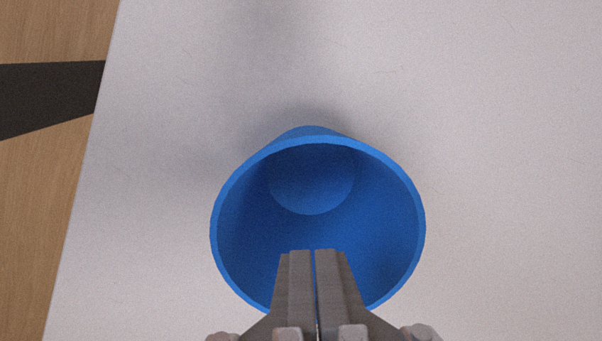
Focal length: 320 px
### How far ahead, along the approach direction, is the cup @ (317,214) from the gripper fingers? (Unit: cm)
10.6 cm

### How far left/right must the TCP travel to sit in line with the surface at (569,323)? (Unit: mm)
Right by 216 mm

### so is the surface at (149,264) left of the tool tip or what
Yes

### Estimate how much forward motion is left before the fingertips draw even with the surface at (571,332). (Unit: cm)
10.8 cm

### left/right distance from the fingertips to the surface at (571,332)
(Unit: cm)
Right by 22.0 cm

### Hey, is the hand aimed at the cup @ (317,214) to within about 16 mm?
No

